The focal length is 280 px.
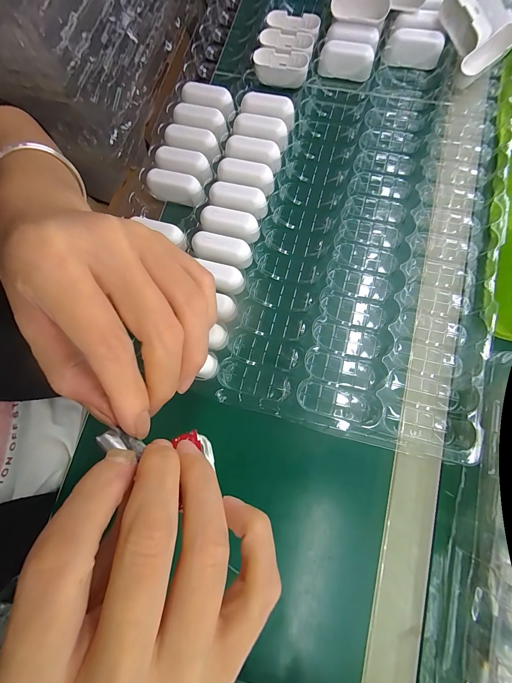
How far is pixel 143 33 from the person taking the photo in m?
0.682

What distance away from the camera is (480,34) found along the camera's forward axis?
29.5 centimetres

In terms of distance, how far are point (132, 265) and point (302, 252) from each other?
0.742 ft

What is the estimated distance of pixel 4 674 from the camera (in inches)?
2.79

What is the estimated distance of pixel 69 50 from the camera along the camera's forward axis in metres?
0.506

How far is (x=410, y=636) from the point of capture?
0.234 meters

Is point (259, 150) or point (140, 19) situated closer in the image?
point (259, 150)

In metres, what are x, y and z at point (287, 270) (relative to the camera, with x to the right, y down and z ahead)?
(0.034, -0.077, 0.303)

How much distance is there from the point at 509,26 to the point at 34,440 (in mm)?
612

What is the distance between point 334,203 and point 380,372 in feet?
0.608

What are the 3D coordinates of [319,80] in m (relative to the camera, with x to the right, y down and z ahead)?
(0.076, -0.316, 0.339)

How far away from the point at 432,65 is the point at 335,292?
1.009 ft

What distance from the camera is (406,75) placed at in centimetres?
33.8

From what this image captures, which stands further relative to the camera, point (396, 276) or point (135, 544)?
point (396, 276)

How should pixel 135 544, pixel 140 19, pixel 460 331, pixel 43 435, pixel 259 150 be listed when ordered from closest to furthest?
1. pixel 135 544
2. pixel 43 435
3. pixel 460 331
4. pixel 259 150
5. pixel 140 19

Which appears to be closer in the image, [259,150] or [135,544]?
[135,544]

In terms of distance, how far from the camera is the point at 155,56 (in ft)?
2.375

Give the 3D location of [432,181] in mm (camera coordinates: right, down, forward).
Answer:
(193, -175, 308)

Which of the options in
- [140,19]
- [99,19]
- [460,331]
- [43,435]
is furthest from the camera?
[140,19]

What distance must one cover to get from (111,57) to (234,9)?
40.2cm

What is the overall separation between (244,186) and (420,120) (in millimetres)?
222

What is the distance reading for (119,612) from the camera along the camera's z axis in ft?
0.261

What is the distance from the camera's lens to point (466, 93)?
32.9cm
